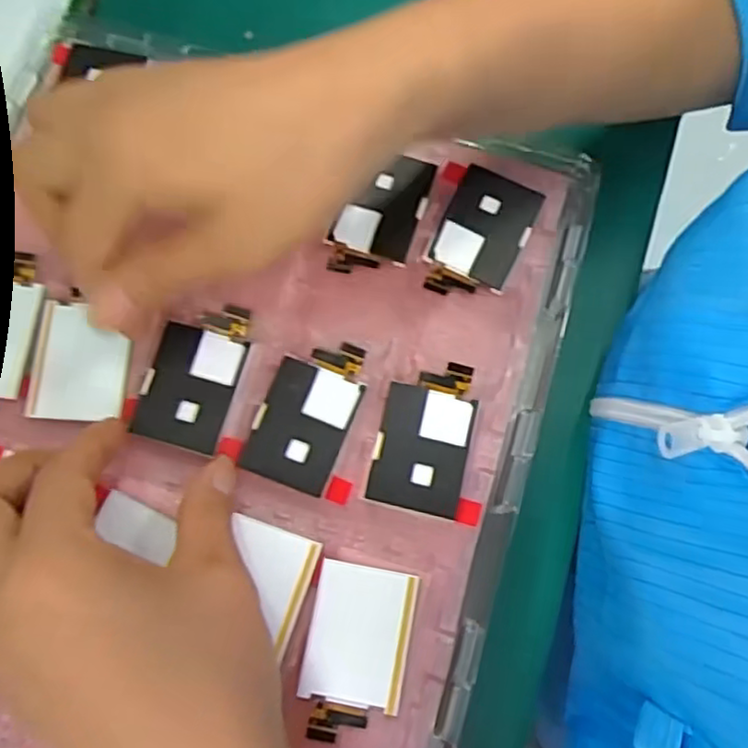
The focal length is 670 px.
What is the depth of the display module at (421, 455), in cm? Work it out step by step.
Edge pixels: (441, 375), (410, 510)
Physical span ≈ 5.2 cm
Apparent span = √((441 − 410)² + (510 − 375)²) = 139 px
Distance from the camera = focal length × physical span / apparent span = 670 × 5.2 / 139 = 25.1 cm
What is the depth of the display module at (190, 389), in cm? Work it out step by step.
Edge pixels: (229, 305), (179, 447)
Physical span ≈ 5.8 cm
Apparent span = √((229 − 179)² + (447 − 305)²) = 151 px
Distance from the camera = focal length × physical span / apparent span = 670 × 5.8 / 151 = 25.7 cm
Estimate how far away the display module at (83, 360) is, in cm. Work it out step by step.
Edge pixels: (84, 303), (65, 421)
Physical span ≈ 4.6 cm
Apparent span = √((84 − 65)² + (421 − 303)²) = 120 px
Distance from the camera = focal length × physical span / apparent span = 670 × 4.6 / 120 = 25.7 cm
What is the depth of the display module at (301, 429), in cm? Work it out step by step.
Edge pixels: (345, 344), (287, 486)
Physical span ≈ 5.9 cm
Apparent span = √((345 − 287)² + (486 − 344)²) = 153 px
Distance from the camera = focal length × physical span / apparent span = 670 × 5.9 / 153 = 25.8 cm
